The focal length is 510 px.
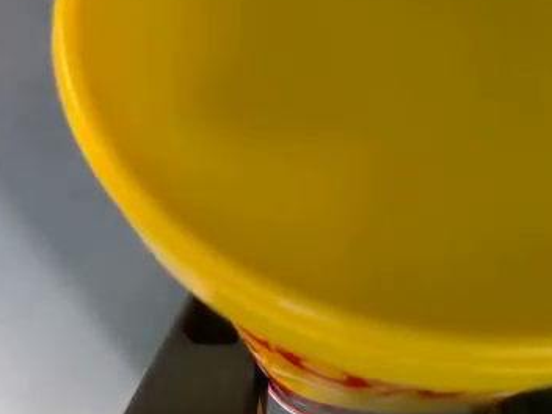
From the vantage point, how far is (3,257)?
30.4cm

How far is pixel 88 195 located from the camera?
317mm

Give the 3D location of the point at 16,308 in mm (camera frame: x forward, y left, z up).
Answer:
(286, 139, -55)

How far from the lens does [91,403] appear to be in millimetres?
253

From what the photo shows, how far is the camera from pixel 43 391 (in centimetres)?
25.9

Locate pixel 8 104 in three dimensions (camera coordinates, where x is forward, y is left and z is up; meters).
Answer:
(0.353, 0.176, 0.068)

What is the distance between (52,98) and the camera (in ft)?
1.155

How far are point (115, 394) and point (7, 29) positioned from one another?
0.280m

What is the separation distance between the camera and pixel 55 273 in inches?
11.61

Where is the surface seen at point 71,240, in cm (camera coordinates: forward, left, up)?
(30.4, 11.6, -2.0)

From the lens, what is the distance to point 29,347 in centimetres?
27.3

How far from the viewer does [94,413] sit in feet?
0.821

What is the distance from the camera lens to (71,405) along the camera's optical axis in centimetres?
25.3
